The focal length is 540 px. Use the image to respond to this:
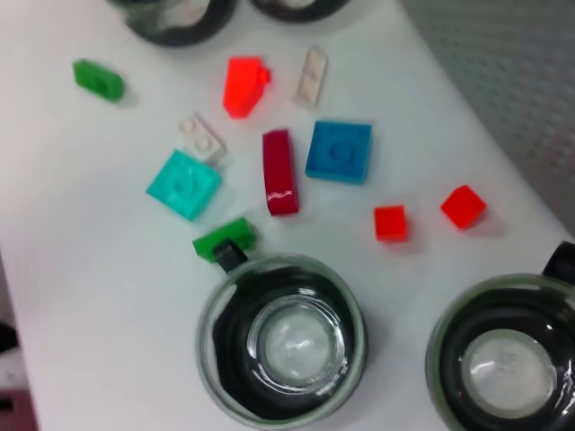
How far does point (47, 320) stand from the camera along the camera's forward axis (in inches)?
12.22

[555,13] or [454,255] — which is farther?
[454,255]

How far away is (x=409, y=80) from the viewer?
0.314m

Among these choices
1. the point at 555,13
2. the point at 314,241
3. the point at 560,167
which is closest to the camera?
the point at 555,13

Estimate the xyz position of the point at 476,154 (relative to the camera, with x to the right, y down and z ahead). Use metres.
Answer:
(0.097, -0.034, 0.290)

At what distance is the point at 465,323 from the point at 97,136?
244mm

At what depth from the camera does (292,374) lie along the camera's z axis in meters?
0.268

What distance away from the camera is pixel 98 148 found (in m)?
0.341

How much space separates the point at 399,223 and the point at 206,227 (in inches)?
4.27

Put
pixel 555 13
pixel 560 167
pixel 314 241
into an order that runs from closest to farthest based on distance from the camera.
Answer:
pixel 555 13, pixel 560 167, pixel 314 241

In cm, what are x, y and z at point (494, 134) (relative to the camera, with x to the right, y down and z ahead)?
(10.1, -4.2, 27.6)

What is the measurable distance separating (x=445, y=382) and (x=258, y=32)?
234 millimetres

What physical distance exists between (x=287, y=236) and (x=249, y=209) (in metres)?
0.028

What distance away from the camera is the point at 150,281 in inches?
12.00

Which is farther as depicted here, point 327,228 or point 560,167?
point 327,228

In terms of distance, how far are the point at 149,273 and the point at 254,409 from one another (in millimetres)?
105

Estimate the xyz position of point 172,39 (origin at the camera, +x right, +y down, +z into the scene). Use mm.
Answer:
(-76, -114, 349)

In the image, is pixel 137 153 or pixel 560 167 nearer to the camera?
pixel 560 167

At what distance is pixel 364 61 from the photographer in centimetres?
32.4

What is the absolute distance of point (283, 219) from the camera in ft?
0.985

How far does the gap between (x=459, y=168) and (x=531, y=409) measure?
12.2 centimetres

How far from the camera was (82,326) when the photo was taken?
0.305m

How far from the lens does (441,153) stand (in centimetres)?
29.5
